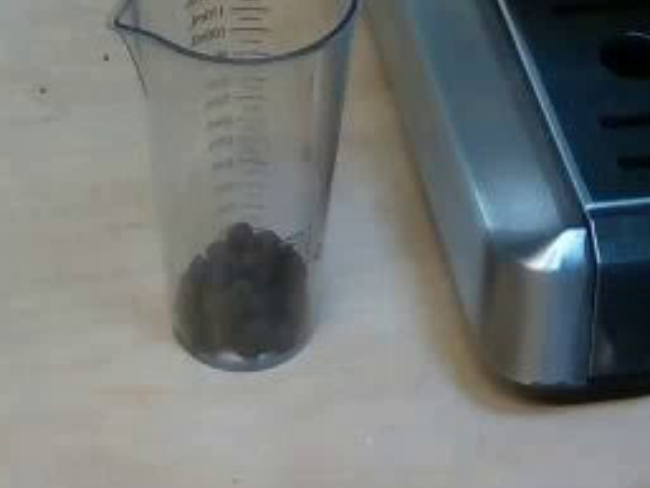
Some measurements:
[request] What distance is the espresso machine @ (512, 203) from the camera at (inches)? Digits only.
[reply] 15.5
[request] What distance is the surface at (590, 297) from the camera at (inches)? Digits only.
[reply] 15.2
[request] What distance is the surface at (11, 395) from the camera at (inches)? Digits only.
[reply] 16.3
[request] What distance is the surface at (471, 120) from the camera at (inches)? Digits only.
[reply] 16.4
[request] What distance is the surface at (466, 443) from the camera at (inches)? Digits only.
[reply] 16.1
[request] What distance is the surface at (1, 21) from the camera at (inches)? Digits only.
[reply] 20.6
